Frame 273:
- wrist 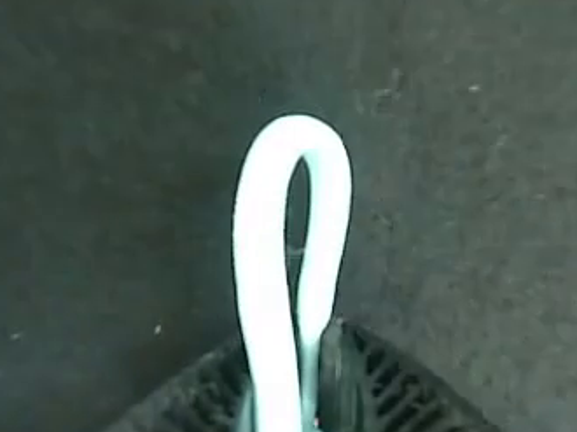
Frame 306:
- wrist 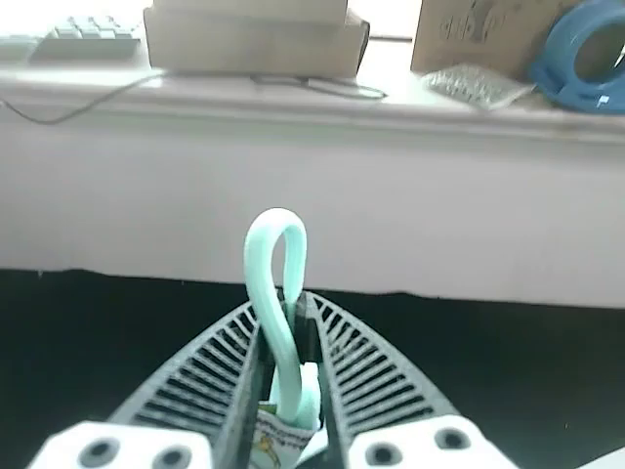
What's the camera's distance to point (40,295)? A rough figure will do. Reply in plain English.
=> The range from the camera to point (40,295) is 23 inches.
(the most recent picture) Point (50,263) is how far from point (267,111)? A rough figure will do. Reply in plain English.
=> The direct distance between point (267,111) and point (50,263) works out to 12 inches.
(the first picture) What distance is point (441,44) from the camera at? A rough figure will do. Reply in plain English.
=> The depth of point (441,44) is 6 inches.
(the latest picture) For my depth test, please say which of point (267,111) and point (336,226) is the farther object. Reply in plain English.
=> In terms of distance to the camera, between point (267,111) and point (336,226) the larger belongs to point (336,226).
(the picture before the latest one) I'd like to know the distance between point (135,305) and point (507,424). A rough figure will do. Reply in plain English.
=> The direct distance between point (135,305) and point (507,424) works out to 3 inches.
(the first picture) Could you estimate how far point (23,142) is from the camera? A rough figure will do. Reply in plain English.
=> Relative to the camera, point (23,142) sits at a depth of 6 inches.
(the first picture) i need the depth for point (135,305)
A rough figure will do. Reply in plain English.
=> In camera coordinates, point (135,305) has a depth of 6 inches.
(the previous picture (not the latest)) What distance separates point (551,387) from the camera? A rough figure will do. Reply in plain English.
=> The range from the camera to point (551,387) is 6 inches.
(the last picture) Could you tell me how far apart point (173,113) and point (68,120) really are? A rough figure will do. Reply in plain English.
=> The real-world distance between point (173,113) and point (68,120) is approximately 4 inches.
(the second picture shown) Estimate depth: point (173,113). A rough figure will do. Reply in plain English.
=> From where the picture was taken, point (173,113) is about 15 inches away.
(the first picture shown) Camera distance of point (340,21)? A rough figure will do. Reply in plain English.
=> The estimated depth of point (340,21) from the camera is 6 inches.
